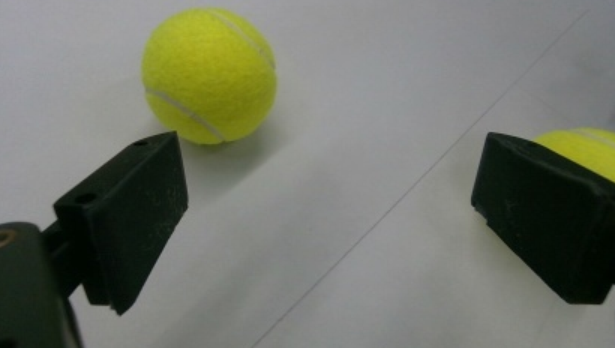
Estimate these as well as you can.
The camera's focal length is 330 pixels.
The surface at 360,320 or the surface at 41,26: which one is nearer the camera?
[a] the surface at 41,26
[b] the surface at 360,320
b
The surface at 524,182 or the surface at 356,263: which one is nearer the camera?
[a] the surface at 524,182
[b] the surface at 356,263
a
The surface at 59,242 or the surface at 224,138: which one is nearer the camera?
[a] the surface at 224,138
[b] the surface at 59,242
b
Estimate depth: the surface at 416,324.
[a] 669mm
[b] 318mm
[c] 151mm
c
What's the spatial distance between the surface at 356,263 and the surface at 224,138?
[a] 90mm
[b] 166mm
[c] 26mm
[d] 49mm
a
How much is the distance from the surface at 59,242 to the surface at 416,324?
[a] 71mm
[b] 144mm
b
